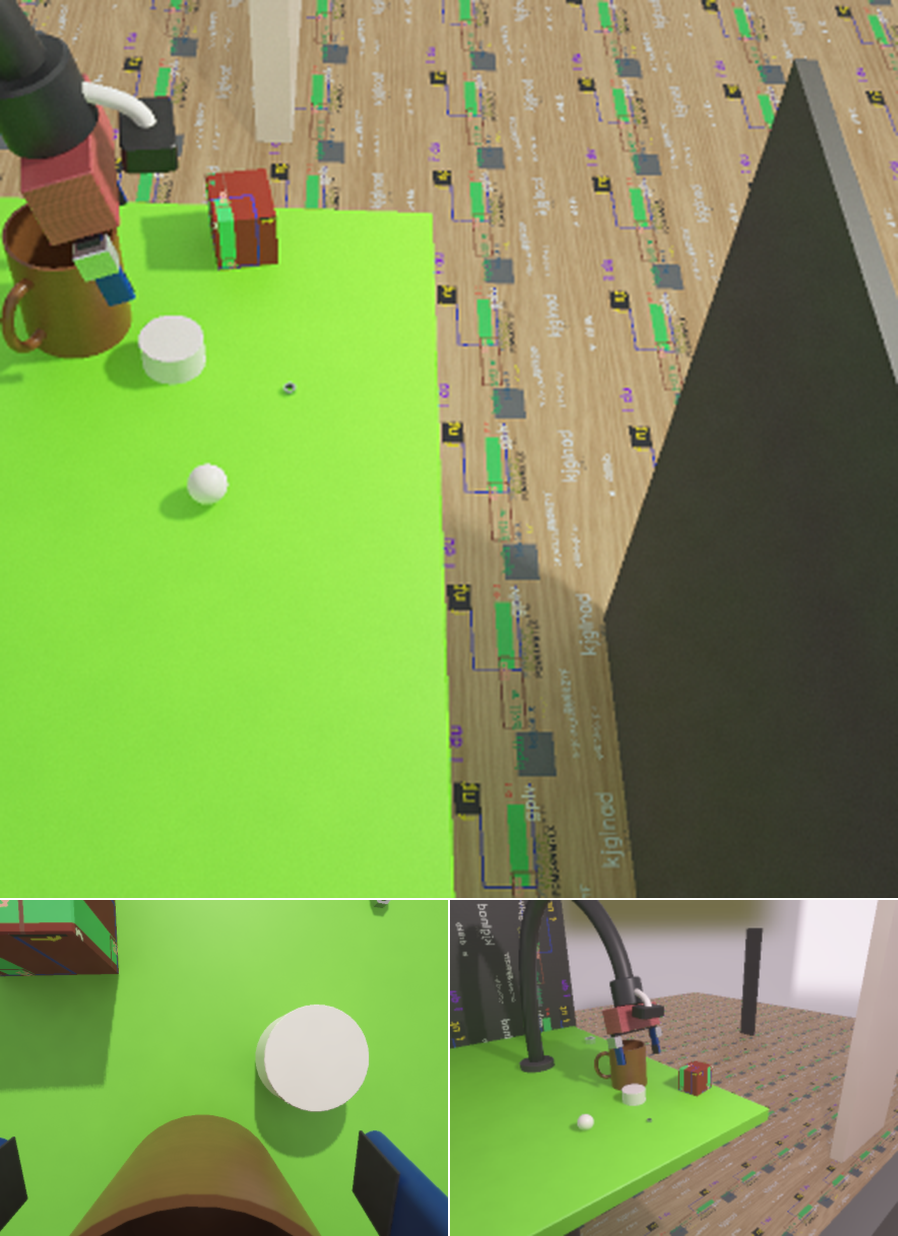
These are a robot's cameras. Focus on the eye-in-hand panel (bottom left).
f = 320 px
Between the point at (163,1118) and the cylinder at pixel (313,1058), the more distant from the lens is the point at (163,1118).
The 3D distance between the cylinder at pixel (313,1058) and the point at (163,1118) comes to 8.6 cm.
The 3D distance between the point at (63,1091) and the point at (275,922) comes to 14.7 cm.
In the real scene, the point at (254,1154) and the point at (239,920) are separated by 12.4 cm, point to point.
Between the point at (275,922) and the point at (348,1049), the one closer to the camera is the point at (348,1049).
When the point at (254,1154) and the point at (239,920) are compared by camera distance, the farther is the point at (239,920).
